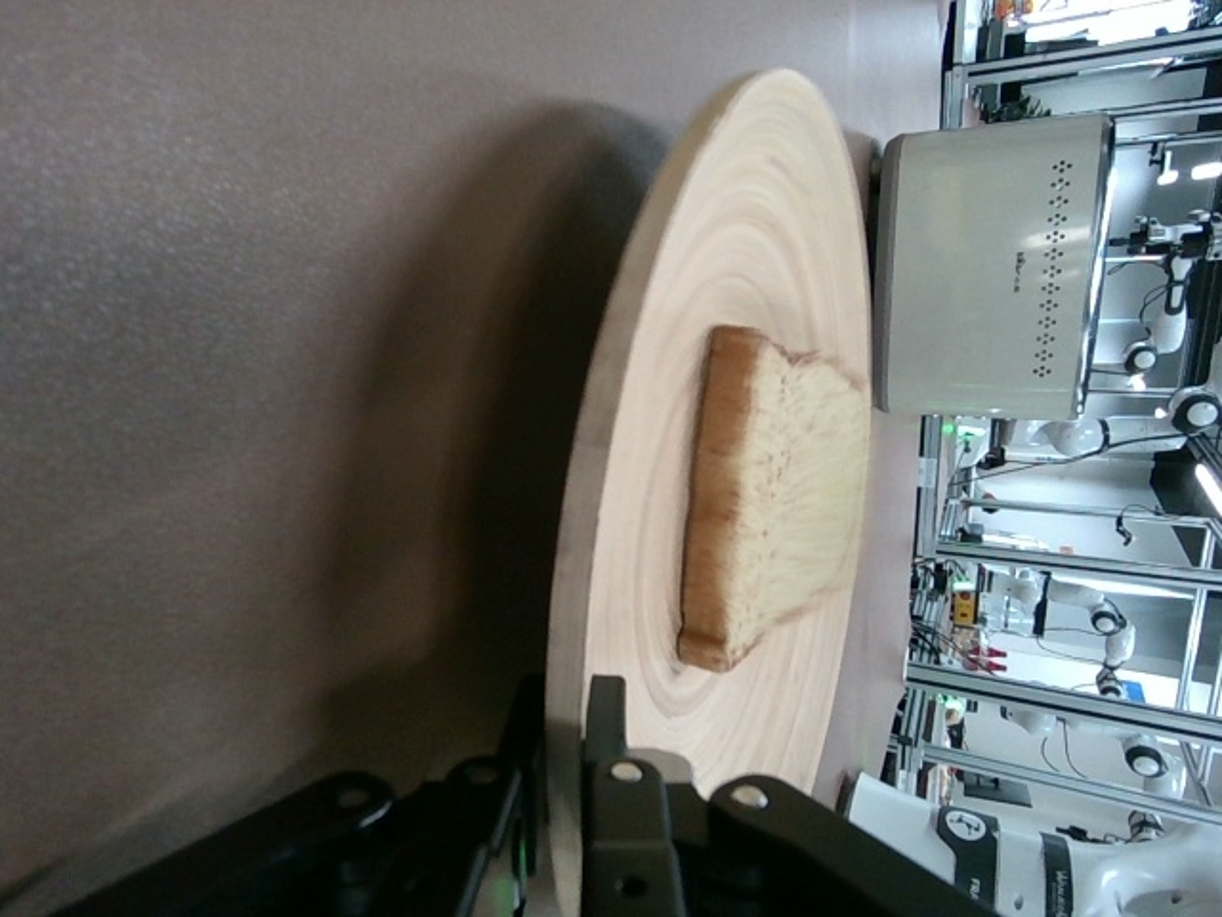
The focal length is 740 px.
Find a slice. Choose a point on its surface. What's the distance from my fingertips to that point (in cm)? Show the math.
Where the fingertips would meet: pixel (570, 747), depth ≈ 16.4 cm
Slice: pixel (778, 469), depth ≈ 27.0 cm
Forward = object depth - fingertip depth = 27.0 - 16.4 = 10.6 cm
Right of the fingertips ≈ 6.9 cm
Down from the fingertips ≈ -6.2 cm
Distance = sqrt(forward^2 + right^2 + down^2) = sqrt(10.6^2 + 6.9^2 + (-6.2)^2) = 14.1 cm
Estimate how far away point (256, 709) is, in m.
0.124
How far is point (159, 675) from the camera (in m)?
0.108
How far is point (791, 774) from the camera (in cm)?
33.9
